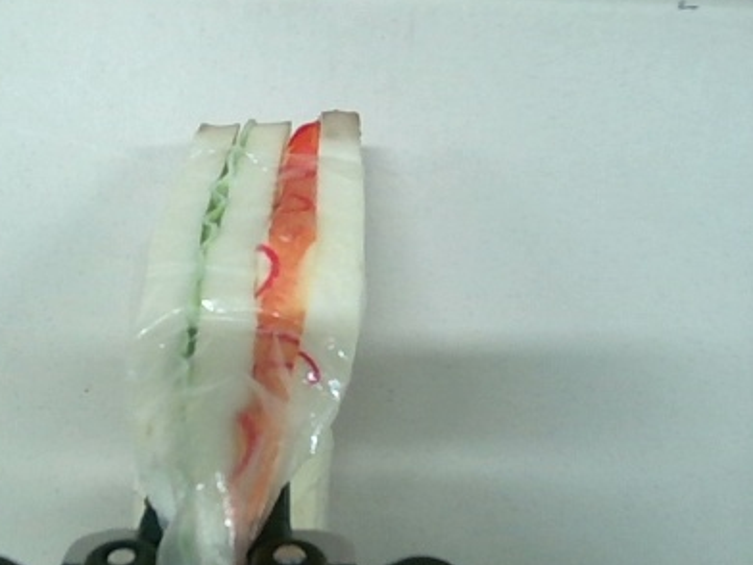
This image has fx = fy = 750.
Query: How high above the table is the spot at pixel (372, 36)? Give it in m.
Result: 0.000 m
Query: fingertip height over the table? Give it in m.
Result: 0.075 m
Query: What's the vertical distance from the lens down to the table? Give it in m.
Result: 0.239 m
